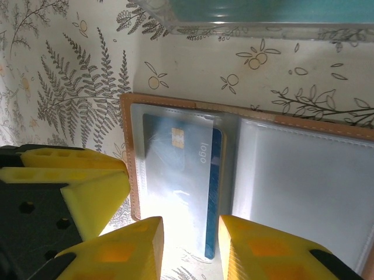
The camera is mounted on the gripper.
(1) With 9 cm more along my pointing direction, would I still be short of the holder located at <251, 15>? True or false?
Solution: false
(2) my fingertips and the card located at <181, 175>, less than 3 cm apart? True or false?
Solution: false
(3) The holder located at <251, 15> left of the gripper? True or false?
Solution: false
